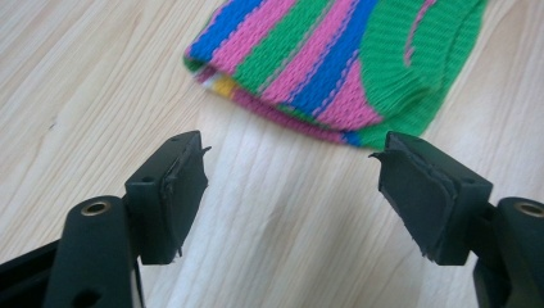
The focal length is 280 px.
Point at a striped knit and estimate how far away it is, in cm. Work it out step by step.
Location: (340, 67)
Edge pixels: (195, 74), (456, 74)
Span in the image = 456 − 195 = 261 px
Actual span ≈ 13.9 cm
Distance = focal length × actual span / span in the image = 280 × 13.9 / 261 = 14.9 cm
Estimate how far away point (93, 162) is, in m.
0.169
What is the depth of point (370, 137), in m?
0.133
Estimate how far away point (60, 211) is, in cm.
16.1
